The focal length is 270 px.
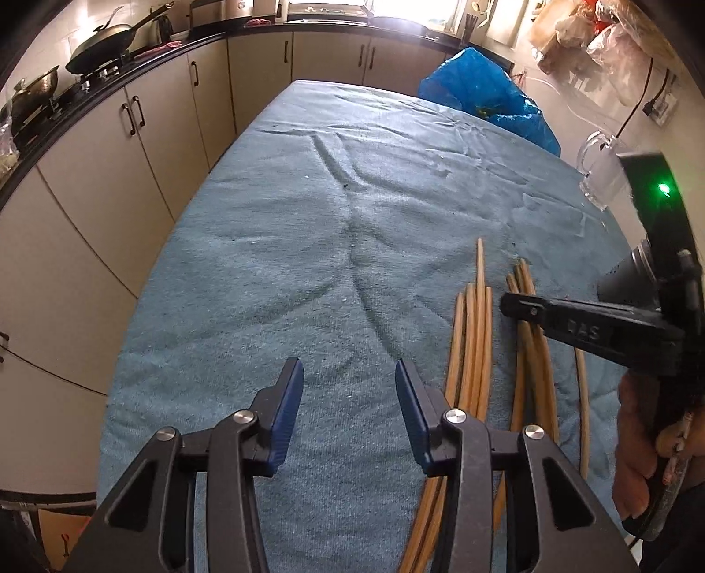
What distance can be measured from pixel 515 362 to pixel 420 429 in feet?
0.47

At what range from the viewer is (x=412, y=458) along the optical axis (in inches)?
5.23

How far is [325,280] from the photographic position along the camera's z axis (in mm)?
182

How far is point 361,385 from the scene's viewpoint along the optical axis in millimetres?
151

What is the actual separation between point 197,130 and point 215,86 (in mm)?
276

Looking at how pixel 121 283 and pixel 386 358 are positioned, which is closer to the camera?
pixel 386 358

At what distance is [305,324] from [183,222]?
138 millimetres

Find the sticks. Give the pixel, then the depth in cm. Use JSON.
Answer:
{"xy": [474, 352], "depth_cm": 16.7}

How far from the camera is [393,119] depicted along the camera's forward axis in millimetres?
327

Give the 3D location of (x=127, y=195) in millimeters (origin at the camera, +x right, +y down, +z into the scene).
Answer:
(-757, -338, 639)

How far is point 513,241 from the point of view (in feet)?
0.77

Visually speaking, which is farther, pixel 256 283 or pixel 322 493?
pixel 256 283

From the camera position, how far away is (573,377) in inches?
6.71

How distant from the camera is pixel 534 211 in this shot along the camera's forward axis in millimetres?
274

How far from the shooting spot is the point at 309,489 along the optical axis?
0.12 m

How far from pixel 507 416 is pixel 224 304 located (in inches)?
8.10

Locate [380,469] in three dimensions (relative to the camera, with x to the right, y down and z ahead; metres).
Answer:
(0.017, 0.097, 0.128)
